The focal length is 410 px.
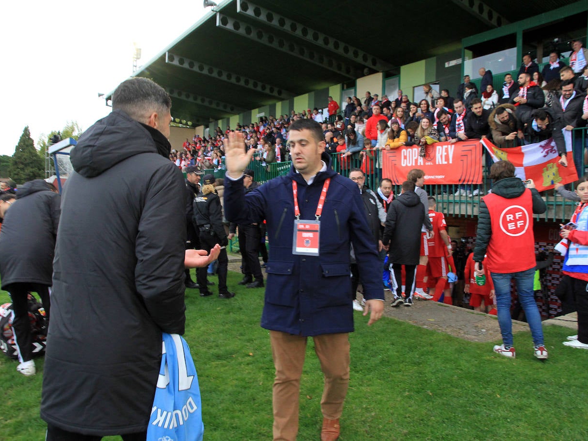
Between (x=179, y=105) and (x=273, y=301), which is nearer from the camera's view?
(x=273, y=301)

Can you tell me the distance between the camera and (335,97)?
21.8 m

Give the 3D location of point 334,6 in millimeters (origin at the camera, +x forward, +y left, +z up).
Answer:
(14540, -1439, 7561)

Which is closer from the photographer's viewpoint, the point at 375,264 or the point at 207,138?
the point at 375,264

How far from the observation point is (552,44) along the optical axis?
41.8ft

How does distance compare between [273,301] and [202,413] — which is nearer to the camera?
[273,301]

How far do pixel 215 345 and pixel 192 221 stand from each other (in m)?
3.24

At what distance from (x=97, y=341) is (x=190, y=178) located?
21.4ft

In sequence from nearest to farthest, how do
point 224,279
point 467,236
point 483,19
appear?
1. point 224,279
2. point 467,236
3. point 483,19

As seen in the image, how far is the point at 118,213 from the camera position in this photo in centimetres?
168

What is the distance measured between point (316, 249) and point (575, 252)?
3.84 m

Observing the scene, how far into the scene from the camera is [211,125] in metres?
34.1

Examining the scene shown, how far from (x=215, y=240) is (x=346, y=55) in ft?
43.9

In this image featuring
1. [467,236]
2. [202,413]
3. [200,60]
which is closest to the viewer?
[202,413]

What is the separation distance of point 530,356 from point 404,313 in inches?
79.0

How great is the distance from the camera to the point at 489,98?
1025 centimetres

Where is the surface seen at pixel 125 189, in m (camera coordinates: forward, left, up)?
(1.69, 0.71, 0.13)

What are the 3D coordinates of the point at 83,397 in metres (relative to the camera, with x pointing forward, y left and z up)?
(1.64, 0.86, -0.72)

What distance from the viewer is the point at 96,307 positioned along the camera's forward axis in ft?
5.48

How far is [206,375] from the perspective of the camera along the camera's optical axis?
417cm

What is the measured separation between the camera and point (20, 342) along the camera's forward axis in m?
4.21

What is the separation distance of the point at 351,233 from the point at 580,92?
731 centimetres

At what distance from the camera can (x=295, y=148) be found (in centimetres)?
284
